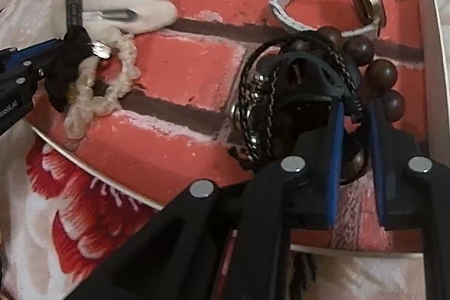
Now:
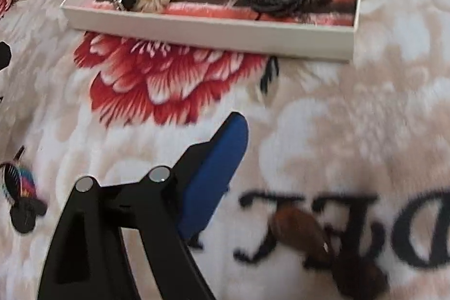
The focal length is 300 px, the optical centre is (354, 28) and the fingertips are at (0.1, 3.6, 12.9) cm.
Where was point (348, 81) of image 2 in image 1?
[419, 284]
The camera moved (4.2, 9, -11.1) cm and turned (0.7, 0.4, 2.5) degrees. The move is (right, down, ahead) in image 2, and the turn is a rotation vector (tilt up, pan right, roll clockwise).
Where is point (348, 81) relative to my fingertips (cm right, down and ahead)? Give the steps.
In image 1: (419, 284)
Lens distortion: too large to triangulate
Depth by eye ≈ 21.4 cm
Right of the camera = (x − centre x) × depth / focal length = (348 − 354) × 21.4 / 300 = -0.4 cm
Down from the camera = (y − centre y) × depth / focal length = (81 − 28) × 21.4 / 300 = 3.8 cm
From the fingertips = (right, down, depth) − fingertips = (-0.4, 3.8, 21.4) − (0.1, 3.6, 12.9) = (-0.5, 0.2, 8.5) cm
Between the fingers? no
